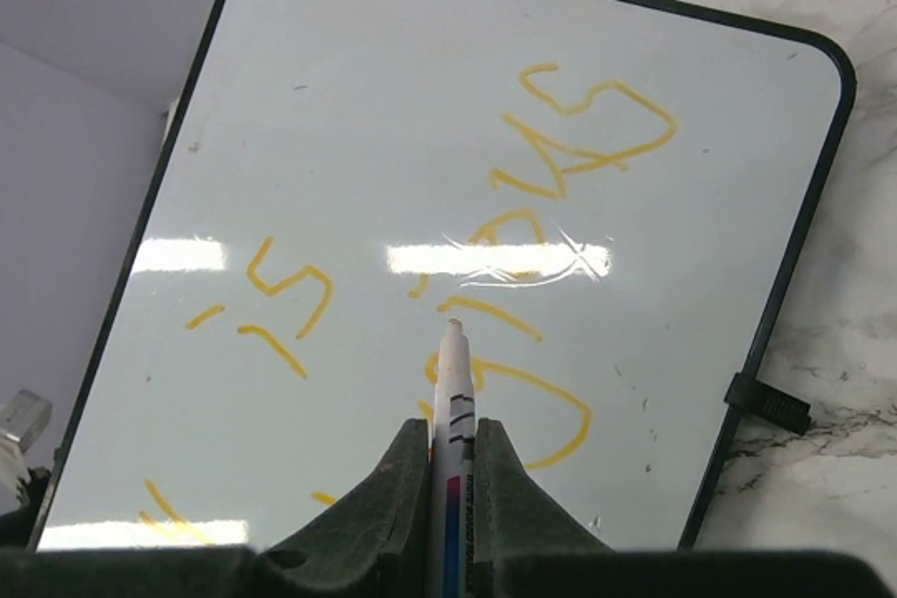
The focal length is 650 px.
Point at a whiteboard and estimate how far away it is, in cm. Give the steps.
Position in the image: (417, 140)
Endpoints: (140, 227), (757, 364)
Size in pixels = √((757 − 140)² + (364 − 227)²) = 632 px
Physical size ≈ 29.8 cm
Depth = focal length × physical size / size in pixels = 650 × 29.8 / 632 = 30.6 cm
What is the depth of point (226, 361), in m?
0.313
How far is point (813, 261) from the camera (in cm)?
28.4
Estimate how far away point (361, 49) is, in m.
0.306
